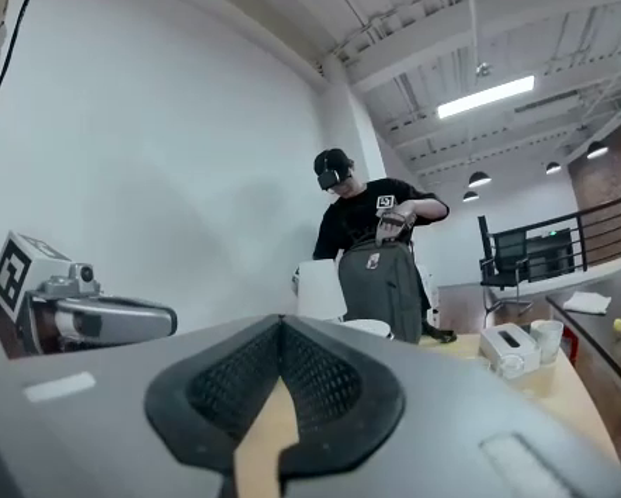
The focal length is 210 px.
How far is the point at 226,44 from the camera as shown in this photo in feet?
2.721

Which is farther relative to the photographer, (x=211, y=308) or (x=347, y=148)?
(x=347, y=148)

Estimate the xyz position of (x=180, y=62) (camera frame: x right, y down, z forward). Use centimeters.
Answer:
(-56.3, -81.4, 61.2)

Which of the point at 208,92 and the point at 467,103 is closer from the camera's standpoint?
the point at 208,92

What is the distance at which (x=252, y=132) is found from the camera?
3.072ft

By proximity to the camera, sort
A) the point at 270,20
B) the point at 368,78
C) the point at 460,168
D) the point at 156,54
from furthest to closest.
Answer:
the point at 460,168 → the point at 368,78 → the point at 270,20 → the point at 156,54

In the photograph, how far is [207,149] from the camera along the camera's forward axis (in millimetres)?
727

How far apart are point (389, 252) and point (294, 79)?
1.507 metres

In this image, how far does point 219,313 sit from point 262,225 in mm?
412

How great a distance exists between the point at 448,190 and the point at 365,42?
466.9 centimetres

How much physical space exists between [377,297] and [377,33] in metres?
2.267

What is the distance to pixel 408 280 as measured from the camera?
767 mm

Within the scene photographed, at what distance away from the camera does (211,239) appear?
722mm

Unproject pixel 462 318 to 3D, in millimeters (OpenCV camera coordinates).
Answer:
(2082, 996, 2639)

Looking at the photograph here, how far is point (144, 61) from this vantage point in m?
0.479

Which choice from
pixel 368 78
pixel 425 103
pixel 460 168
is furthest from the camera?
pixel 460 168

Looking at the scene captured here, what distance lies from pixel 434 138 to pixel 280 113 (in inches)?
166.18

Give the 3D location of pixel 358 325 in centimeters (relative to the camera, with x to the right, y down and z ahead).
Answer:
(11.4, 17.9, 49.3)

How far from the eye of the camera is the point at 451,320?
2.697 m

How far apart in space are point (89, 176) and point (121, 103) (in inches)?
11.59

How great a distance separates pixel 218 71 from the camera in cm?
78.2

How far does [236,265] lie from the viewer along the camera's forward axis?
799 millimetres
